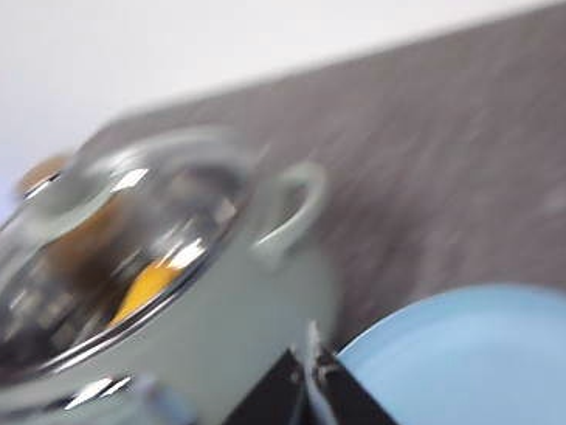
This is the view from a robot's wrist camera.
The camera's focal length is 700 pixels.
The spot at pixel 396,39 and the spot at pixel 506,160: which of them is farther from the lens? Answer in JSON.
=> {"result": "spot at pixel 396,39"}
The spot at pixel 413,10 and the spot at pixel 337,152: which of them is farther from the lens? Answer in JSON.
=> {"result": "spot at pixel 413,10"}
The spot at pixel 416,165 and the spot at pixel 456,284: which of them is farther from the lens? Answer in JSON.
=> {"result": "spot at pixel 416,165"}
